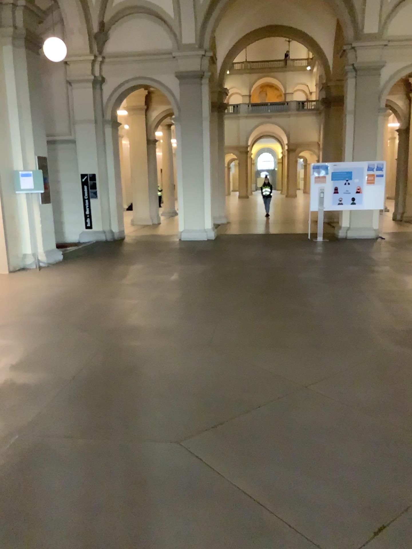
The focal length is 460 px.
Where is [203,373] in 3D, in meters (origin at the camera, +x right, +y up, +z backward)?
(-0.01, -0.85, -3.71)

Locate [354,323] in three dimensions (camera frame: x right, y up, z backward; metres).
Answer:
(1.57, -0.58, -4.84)

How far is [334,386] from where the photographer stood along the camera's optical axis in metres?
3.44

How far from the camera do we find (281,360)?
3.94 meters

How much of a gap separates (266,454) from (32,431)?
1457 millimetres

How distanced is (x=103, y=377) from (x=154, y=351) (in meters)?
0.65

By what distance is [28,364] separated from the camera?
3930 millimetres

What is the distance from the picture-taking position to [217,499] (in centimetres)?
223

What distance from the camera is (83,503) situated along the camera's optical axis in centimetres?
222

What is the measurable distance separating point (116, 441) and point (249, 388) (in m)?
1.11

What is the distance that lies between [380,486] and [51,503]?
5.33 feet

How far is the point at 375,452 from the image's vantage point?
102 inches

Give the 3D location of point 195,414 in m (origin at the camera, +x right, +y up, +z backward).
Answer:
(-0.07, -0.97, -3.06)

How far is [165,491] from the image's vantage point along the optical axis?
2.30 metres

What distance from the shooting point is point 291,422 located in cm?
293

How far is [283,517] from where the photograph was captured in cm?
211
